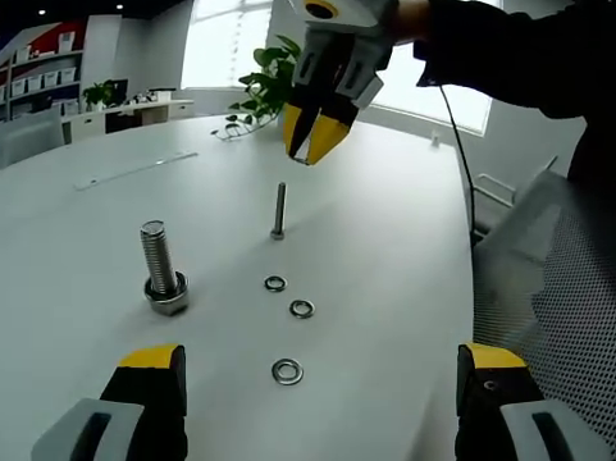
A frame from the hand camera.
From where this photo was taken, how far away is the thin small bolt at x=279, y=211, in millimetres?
Roughly 287 millimetres.
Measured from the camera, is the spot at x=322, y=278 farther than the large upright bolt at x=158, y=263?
Yes.
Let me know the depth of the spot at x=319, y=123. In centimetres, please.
Roughly 21.8 centimetres.
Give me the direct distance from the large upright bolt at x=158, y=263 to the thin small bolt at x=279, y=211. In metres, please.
Roughly 0.148 metres.
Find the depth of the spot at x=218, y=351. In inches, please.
Roughly 6.4 inches.
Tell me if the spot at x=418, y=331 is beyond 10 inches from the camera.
No.
